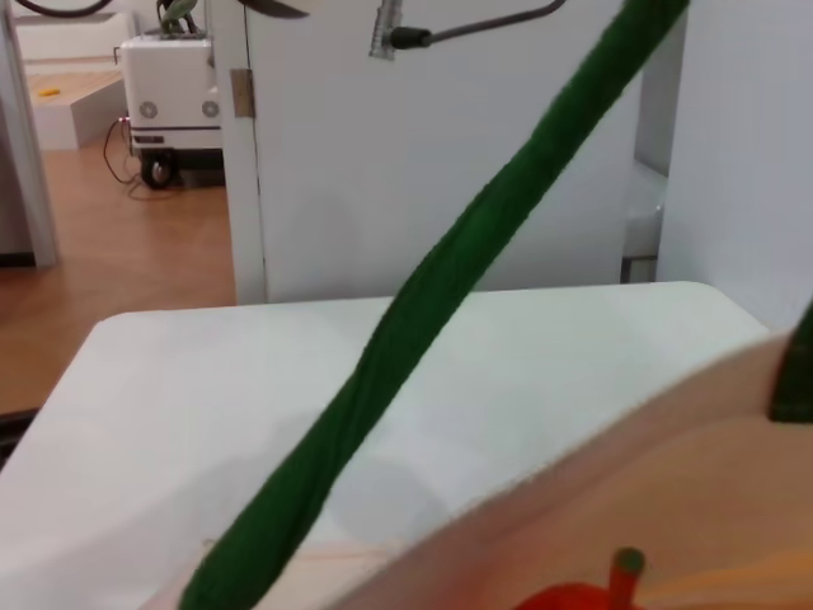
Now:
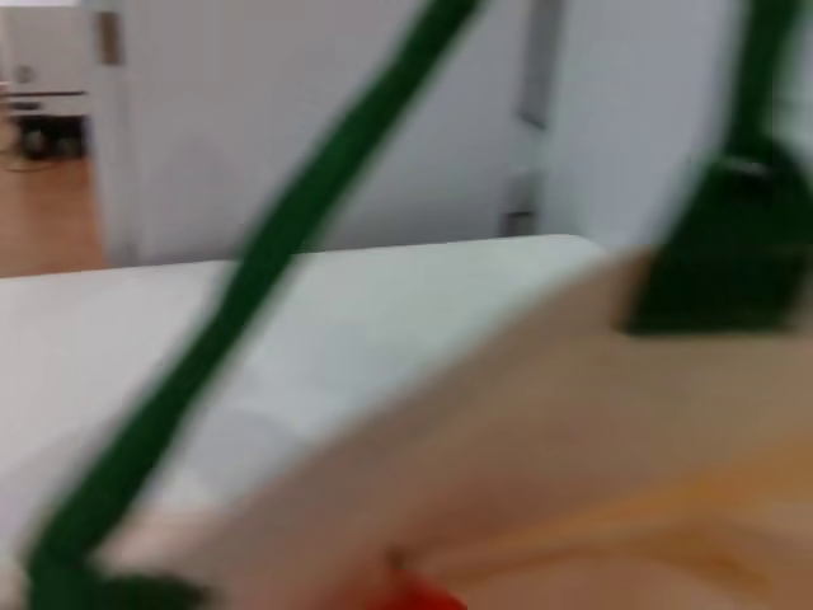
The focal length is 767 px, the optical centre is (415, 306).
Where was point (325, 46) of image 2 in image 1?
[453, 97]
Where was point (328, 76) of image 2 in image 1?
[454, 126]
